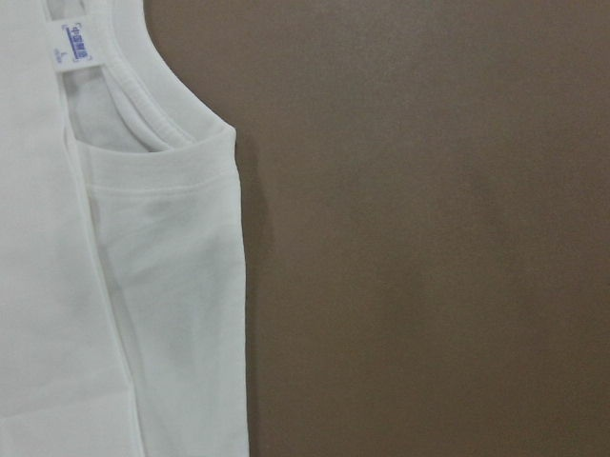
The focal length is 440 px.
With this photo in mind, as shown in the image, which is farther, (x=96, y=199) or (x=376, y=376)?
(x=96, y=199)

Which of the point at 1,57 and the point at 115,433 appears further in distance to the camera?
the point at 1,57

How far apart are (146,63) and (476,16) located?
0.574 feet

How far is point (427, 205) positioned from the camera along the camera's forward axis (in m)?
0.211

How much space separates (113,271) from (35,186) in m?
0.062

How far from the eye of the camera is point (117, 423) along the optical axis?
0.645ft

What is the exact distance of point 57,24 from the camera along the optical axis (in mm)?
239

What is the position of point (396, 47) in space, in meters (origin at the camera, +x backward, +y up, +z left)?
(-0.228, 0.093, -0.047)

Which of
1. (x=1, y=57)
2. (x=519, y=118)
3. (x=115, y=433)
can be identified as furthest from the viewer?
(x=1, y=57)

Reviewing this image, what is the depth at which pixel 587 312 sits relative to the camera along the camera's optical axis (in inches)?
7.72

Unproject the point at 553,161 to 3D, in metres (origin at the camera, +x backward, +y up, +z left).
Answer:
(-0.211, 0.031, -0.118)

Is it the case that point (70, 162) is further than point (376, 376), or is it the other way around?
point (70, 162)

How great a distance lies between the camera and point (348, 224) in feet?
0.694

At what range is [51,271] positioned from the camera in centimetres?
21.3

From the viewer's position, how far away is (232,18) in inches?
9.37

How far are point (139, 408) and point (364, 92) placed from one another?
185 mm

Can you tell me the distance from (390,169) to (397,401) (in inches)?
4.21

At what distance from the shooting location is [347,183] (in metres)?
0.216

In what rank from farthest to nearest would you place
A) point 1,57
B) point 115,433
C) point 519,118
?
point 1,57 → point 519,118 → point 115,433

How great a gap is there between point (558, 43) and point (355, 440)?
21.6 cm

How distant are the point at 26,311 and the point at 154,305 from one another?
6.3 centimetres

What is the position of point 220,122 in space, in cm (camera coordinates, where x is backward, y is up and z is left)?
(-22.4, 5.3, 4.3)

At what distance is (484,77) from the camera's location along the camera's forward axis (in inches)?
8.71
